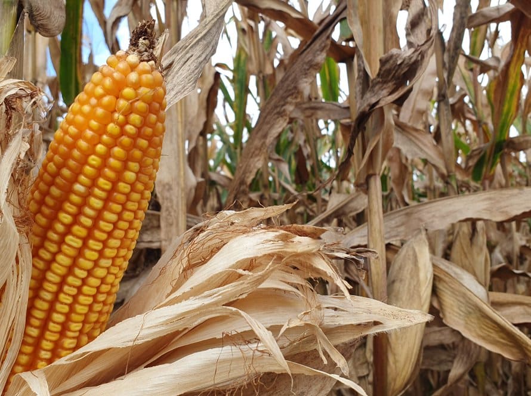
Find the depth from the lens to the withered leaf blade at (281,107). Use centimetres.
108.0
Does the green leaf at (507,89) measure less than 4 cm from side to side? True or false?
False.
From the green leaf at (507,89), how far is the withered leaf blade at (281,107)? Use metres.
0.418
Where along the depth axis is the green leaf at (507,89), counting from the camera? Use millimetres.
1233
